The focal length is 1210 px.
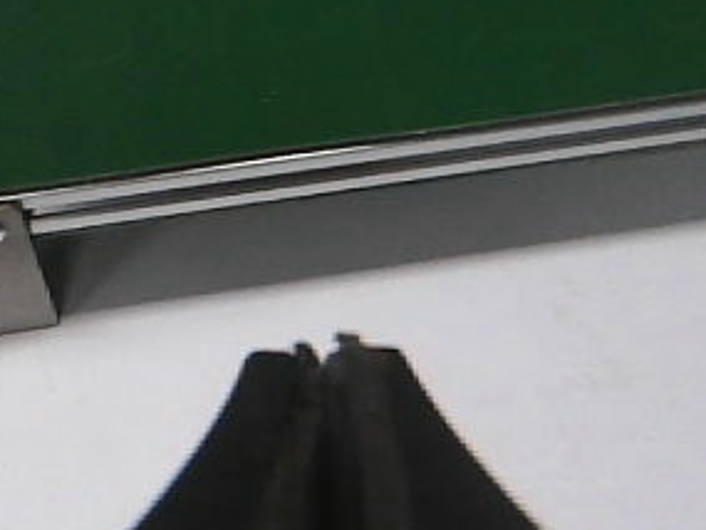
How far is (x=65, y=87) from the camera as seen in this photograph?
316mm

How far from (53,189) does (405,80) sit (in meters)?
0.096

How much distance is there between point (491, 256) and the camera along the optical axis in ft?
1.248

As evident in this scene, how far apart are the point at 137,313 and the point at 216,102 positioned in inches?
3.19

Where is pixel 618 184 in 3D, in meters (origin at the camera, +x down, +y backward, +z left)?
(-0.026, -0.394, -0.086)

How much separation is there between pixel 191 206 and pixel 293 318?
0.206 feet

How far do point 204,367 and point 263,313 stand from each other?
0.080 feet

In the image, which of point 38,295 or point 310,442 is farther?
point 38,295

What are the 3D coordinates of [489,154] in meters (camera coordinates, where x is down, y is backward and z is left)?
(-0.030, -0.325, -0.037)

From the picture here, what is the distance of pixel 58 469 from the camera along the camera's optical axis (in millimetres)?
342

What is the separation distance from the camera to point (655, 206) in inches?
15.42

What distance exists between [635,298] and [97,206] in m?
0.167

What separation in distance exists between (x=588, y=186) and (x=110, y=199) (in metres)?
0.162

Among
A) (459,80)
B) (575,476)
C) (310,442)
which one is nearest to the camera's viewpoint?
(310,442)

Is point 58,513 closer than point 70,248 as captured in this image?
Yes

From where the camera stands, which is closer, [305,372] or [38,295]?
[305,372]

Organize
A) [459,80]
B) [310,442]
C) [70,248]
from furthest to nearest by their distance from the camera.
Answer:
[70,248] > [459,80] > [310,442]

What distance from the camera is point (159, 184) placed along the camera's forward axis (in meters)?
0.308

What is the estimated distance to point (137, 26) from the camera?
32.6 centimetres

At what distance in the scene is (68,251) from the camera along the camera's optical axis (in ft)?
1.223

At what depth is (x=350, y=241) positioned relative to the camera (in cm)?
38.0

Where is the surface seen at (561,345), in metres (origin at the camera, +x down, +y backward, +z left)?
(0.024, -0.367, -0.062)

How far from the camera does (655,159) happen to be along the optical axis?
400 mm
